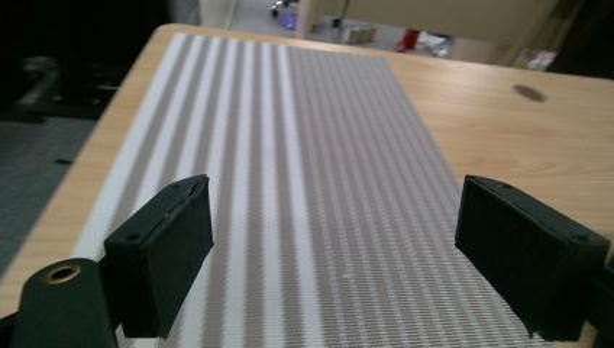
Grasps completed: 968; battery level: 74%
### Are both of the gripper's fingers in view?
Yes, one finger is on the left and the other is on the right.

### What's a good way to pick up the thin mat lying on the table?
Pinch one edge and lift gently.

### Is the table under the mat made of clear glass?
No, it has a light wood finish.

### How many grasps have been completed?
968 grasps

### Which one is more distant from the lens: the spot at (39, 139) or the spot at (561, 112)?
The spot at (39, 139) lies farther out.

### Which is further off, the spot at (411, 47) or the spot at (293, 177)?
The spot at (411, 47), by depth.

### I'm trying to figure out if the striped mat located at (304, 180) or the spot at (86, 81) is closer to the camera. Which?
Going with the striped mat located at (304, 180).

